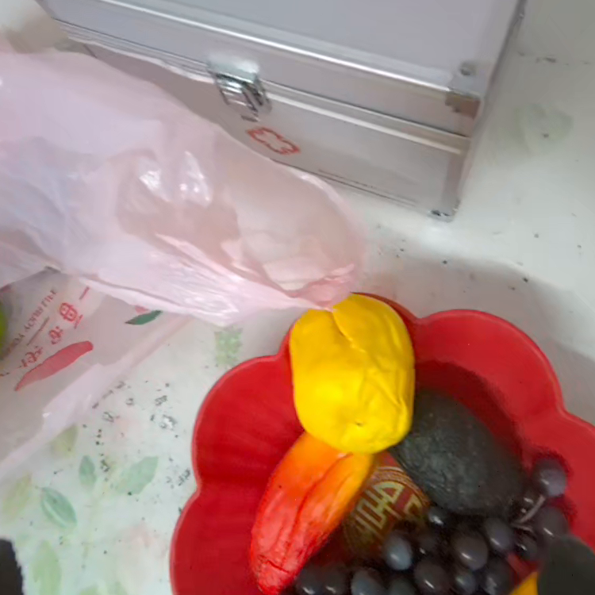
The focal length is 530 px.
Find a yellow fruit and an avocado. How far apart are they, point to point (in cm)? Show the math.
Yellow fruit: at (351, 346), depth ≈ 26.9 cm
Avocado: at (451, 455), depth ≈ 28.2 cm
Difference across the image ≈ 7.8 cm
Depth difference = 28.2 − 26.9 = 1.3 cm
Total distance = √(difference across the image² + depth difference²) = √(7.8² + 1.3²) = 7.9 cm
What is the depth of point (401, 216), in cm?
36.8
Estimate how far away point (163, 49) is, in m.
0.288
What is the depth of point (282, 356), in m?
0.316
